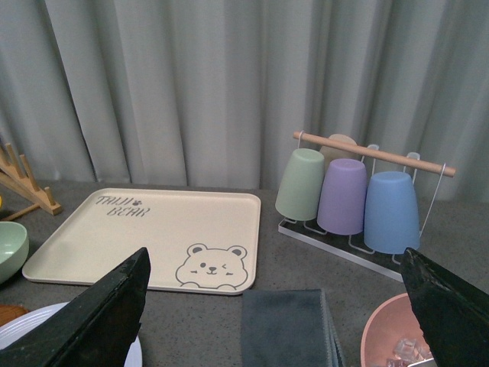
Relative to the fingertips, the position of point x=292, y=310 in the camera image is lower.
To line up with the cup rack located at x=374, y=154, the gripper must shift right.
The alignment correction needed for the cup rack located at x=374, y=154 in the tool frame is 19 cm right and 12 cm down.
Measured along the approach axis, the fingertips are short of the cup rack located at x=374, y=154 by 36 cm.
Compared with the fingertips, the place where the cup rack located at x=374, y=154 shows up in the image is higher.
